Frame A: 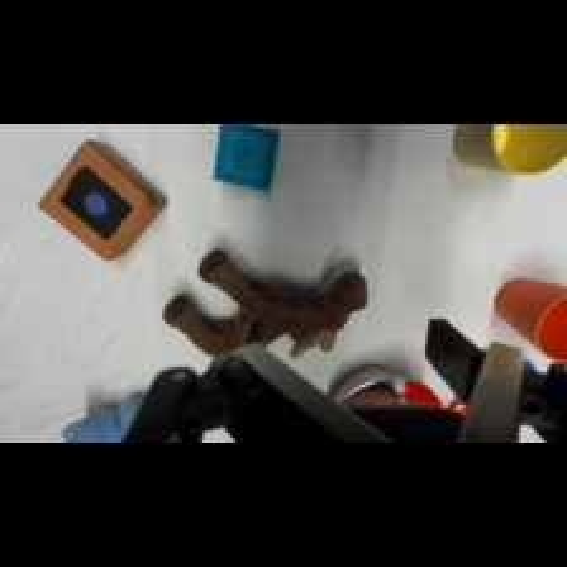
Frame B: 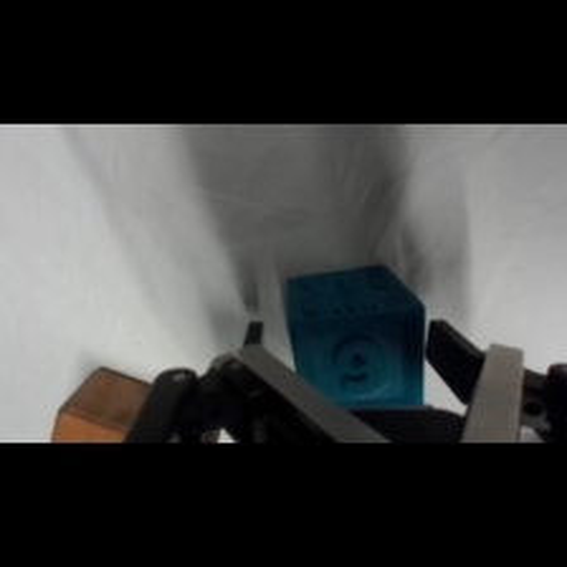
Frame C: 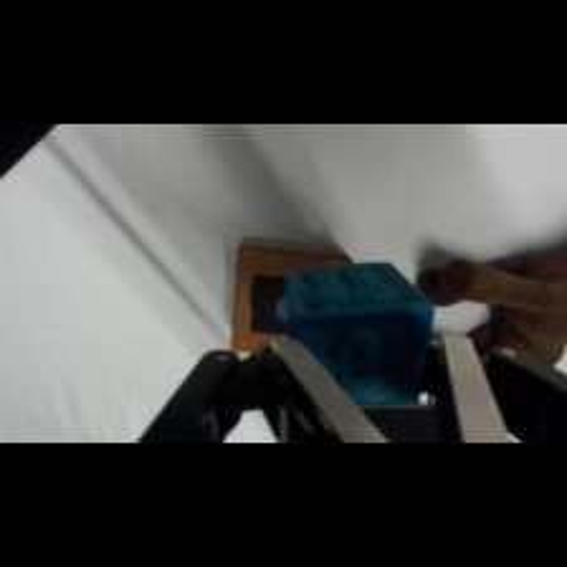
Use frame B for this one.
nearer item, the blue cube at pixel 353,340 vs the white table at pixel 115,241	the blue cube
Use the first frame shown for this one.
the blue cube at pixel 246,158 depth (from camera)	296 mm
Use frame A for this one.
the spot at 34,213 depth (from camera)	352 mm
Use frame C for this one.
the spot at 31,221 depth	247 mm
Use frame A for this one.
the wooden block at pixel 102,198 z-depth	314 mm
